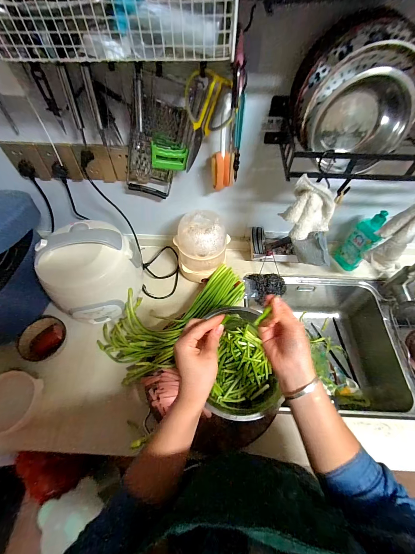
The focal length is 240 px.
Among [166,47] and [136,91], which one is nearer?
[166,47]

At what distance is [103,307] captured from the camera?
591 millimetres

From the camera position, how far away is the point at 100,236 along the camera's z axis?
580 millimetres

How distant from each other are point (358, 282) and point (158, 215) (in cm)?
67.2

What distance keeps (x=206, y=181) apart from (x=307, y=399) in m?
0.52

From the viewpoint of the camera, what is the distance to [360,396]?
73.7cm

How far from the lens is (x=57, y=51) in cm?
31.5

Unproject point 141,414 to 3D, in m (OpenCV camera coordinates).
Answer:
(-0.156, 0.325, 0.579)

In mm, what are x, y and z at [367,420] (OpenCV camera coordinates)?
(359, 322, 549)

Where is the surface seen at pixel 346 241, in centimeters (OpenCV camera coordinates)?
(42.1, -10.6, 74.2)

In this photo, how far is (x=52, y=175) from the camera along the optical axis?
0.62m

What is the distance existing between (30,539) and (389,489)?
4.468ft

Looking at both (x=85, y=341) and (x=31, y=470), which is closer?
(x=85, y=341)

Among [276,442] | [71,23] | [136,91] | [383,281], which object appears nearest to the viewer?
[71,23]

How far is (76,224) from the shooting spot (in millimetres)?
612

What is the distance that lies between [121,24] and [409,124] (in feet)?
1.43

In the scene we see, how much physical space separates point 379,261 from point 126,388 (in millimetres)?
691

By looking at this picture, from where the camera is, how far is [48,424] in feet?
1.97

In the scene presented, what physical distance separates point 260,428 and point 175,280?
0.45 metres

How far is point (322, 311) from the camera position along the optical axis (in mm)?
900

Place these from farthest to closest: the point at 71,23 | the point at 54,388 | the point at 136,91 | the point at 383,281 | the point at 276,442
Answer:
the point at 383,281 → the point at 54,388 → the point at 276,442 → the point at 136,91 → the point at 71,23

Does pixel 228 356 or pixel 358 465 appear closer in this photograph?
pixel 358 465

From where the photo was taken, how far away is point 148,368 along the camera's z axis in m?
0.57
